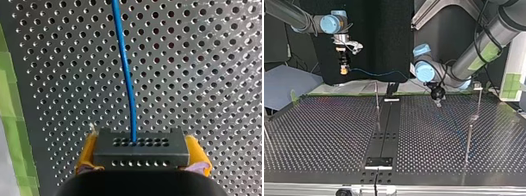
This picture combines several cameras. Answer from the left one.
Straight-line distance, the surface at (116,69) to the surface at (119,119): 85 millimeters.
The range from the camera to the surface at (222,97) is 378 millimeters.
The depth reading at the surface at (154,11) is 339 millimeters.
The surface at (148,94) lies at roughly 388 millimeters from the camera.
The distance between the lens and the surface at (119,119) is 412 millimeters.
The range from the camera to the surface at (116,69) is 377 millimeters.
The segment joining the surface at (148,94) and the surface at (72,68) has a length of 118 millimeters.
